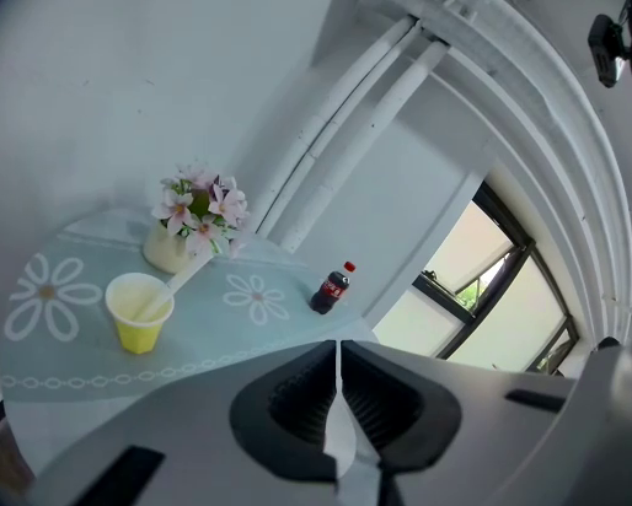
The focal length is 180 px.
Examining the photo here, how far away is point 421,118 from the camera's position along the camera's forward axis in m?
0.75

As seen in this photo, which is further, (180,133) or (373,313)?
(373,313)

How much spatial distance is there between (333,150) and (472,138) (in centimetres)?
82.6

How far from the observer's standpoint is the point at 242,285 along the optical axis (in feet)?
1.34

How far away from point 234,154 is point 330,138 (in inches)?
19.01

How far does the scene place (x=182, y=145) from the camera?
52.7 centimetres

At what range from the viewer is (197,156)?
626 millimetres

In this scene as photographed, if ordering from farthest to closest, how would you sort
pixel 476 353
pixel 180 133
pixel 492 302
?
pixel 476 353
pixel 492 302
pixel 180 133

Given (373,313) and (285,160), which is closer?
(285,160)

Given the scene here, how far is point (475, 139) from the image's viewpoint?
2.372 ft

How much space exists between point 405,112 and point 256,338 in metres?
1.14

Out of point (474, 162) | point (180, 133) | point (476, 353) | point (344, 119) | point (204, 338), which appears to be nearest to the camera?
point (204, 338)

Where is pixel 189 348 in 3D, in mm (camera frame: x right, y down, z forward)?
(-175, 130, 216)

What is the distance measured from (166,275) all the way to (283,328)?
24.4cm

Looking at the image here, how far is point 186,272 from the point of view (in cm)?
18.3

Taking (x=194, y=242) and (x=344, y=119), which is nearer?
(x=194, y=242)

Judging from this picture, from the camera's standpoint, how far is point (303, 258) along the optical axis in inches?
36.62

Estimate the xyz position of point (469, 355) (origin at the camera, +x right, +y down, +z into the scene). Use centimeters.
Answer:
(144.1, 99.4, 130.3)

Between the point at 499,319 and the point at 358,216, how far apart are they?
67.51 inches

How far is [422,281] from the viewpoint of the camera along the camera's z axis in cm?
123.3

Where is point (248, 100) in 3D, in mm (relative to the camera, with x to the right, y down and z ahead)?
(-292, -640, 634)

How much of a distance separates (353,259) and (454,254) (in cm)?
105.3

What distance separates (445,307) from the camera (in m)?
1.25
